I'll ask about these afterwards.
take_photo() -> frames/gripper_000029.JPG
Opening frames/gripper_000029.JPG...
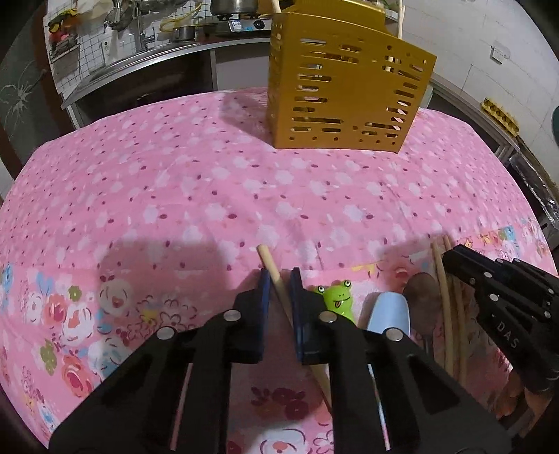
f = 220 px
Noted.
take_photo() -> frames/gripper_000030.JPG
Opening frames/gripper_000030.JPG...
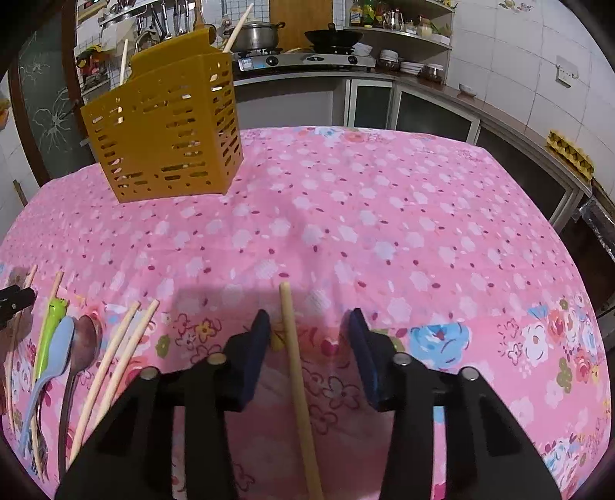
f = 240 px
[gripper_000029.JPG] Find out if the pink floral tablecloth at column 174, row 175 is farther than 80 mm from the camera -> Yep
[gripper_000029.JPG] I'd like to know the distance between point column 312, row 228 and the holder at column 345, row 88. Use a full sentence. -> Measured point to point, point column 312, row 228 and the holder at column 345, row 88 are 125 mm apart.
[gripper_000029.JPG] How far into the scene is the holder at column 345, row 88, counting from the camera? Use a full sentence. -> The holder at column 345, row 88 has a depth from the camera of 154 mm.
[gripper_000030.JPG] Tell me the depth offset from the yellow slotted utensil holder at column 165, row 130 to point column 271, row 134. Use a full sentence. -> Behind the yellow slotted utensil holder at column 165, row 130, at a greater camera distance, sits point column 271, row 134, by 134 mm.
